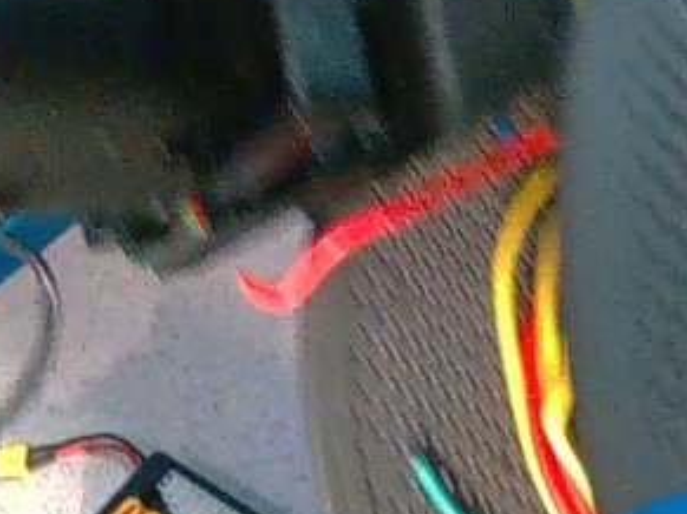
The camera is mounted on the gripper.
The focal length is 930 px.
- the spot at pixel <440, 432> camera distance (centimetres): 15.4
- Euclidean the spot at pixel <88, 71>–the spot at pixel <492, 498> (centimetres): 9.1
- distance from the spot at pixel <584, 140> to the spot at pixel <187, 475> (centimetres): 34.3
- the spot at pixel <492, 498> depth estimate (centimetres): 15.2
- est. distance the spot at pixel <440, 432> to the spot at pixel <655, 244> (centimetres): 6.4
